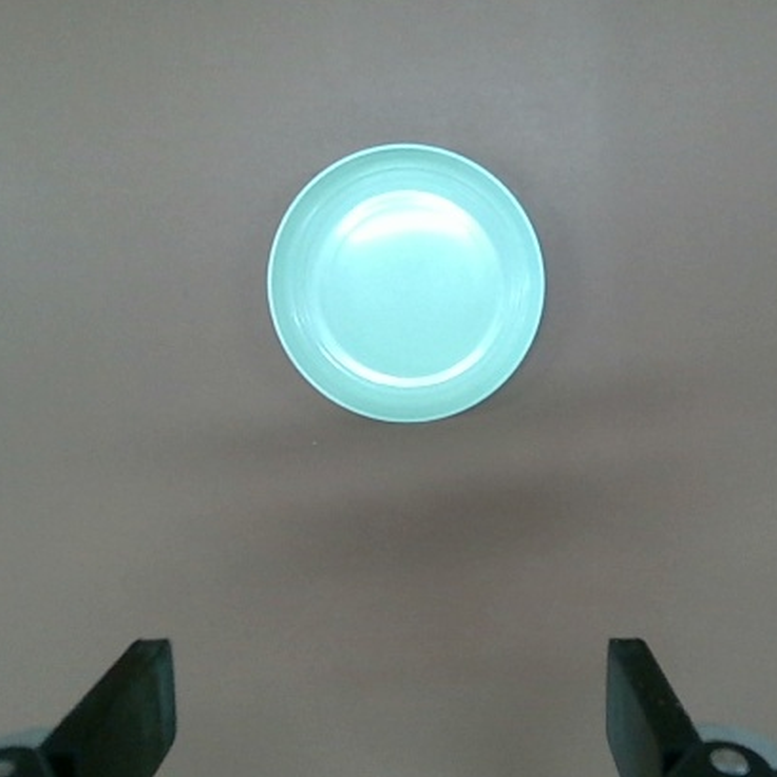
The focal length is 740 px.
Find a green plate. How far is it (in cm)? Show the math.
Position in the image: (405, 263)
Edge pixels: (268, 283), (544, 283)
Size in the image = 544 - 268 = 276 px
Physical size: about 19.8 cm
Distance = focal length * physical size / size in the image = 740 * 19.8 / 276 = 53.1 cm
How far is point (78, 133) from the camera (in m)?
0.535
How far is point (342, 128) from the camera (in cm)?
53.3
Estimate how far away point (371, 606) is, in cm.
59.0
